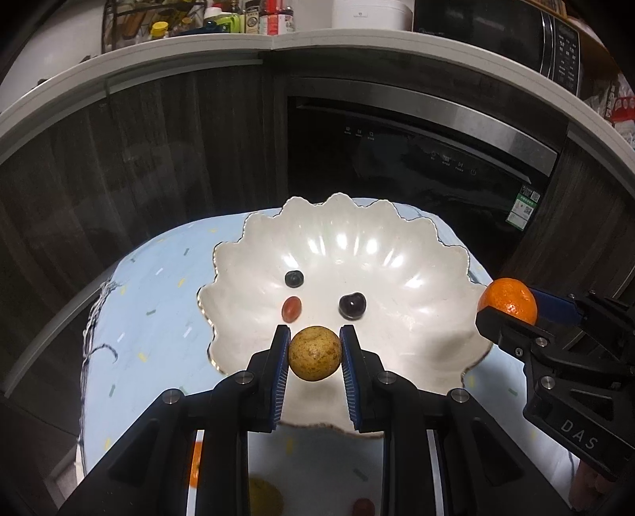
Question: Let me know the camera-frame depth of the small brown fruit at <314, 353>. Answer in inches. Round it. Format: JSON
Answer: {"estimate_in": 4}

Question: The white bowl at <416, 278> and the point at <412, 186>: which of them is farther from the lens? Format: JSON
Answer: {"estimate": "point at <412, 186>"}

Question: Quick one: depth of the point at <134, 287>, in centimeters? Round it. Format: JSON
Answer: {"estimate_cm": 28}

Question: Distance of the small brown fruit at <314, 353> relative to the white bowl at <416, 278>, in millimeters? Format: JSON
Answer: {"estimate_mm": 227}

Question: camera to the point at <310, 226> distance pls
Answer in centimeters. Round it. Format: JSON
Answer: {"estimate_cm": 31}

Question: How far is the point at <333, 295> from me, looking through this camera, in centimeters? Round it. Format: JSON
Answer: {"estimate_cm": 28}

